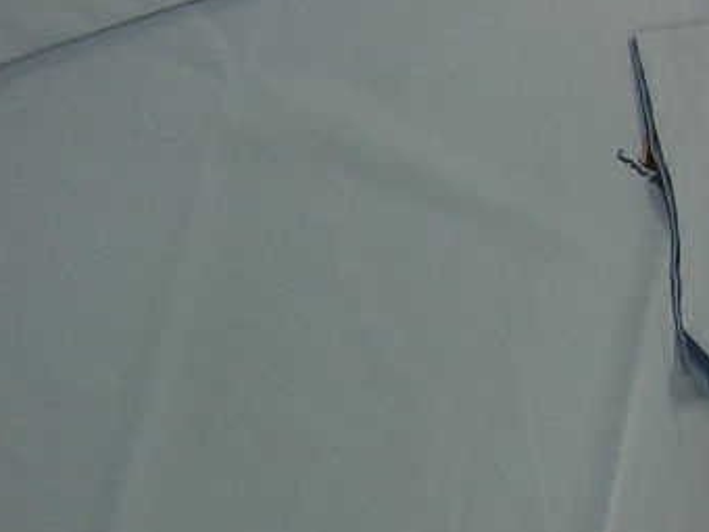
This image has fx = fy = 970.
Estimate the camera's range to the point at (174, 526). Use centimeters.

31.5 cm.

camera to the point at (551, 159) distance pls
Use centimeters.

42.7 cm.

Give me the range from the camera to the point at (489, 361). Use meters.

0.402 m.

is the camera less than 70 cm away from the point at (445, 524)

Yes.

